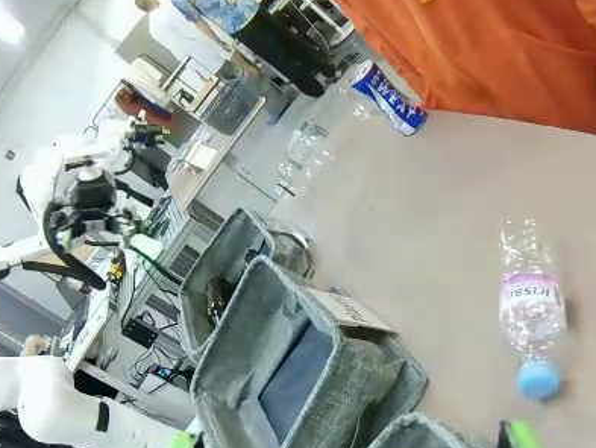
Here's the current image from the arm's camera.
what depth is point (43, 15) at
approximately 466.8 centimetres
How far from the camera would you say point (2, 63) is?
approximately 438.5 centimetres
For this image, determine the depth of point (41, 135).
approximately 528.1 centimetres
